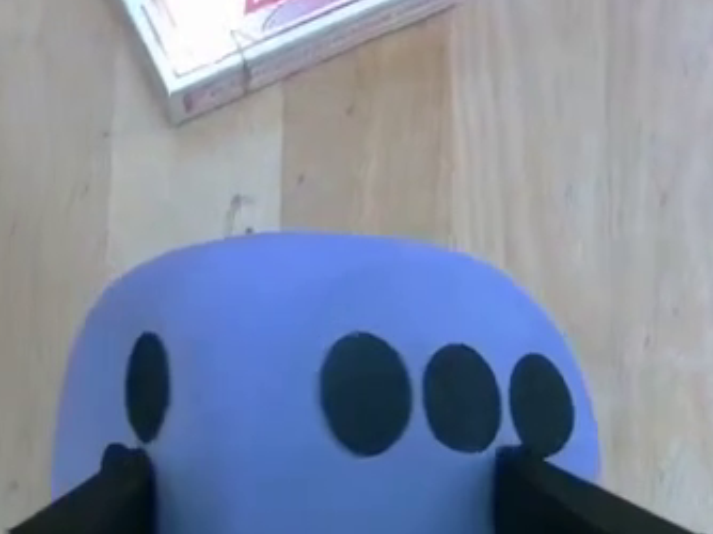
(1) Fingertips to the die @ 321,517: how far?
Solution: 2.3 centimetres
